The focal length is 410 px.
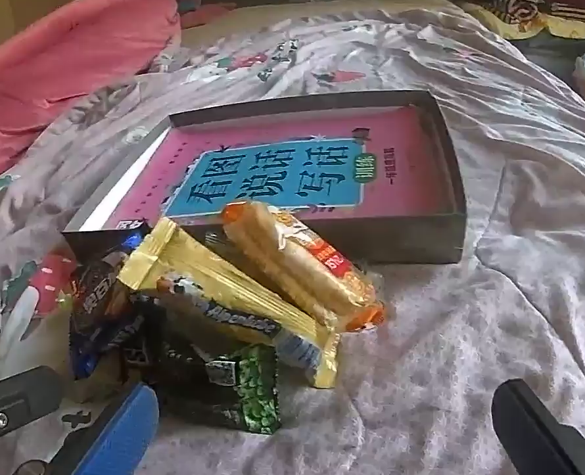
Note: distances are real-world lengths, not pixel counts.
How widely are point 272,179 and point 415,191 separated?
0.402ft

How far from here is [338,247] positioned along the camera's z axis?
0.826 feet

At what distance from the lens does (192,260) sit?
181mm

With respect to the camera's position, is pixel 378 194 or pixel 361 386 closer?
pixel 361 386

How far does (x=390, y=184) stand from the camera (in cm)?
31.1

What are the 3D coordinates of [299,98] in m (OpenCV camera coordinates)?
(0.006, -0.154, 0.431)

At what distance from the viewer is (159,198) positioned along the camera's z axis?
1.188ft

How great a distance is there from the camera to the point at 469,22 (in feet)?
2.475

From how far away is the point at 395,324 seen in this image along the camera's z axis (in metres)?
0.217

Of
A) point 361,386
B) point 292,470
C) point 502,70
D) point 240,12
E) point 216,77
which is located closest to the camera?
point 292,470

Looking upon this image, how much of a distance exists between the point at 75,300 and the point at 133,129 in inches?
13.16

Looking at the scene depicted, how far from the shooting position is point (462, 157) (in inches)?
13.26

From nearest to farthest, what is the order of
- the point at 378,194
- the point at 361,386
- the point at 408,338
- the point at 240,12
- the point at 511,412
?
the point at 511,412, the point at 361,386, the point at 408,338, the point at 378,194, the point at 240,12

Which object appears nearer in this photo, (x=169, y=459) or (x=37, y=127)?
(x=169, y=459)

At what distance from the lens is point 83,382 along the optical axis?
0.220m

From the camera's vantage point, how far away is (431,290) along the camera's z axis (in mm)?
233

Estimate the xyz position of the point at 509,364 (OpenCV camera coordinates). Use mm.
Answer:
(110, 64, 177)

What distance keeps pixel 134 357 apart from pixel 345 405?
0.113 m

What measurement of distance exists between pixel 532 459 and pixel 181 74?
741 mm

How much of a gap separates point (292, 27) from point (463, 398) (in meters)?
0.960

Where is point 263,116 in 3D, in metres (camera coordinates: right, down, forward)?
(-0.034, -0.138, 0.446)

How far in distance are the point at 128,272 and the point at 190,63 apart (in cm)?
72.2

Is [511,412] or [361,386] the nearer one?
[511,412]
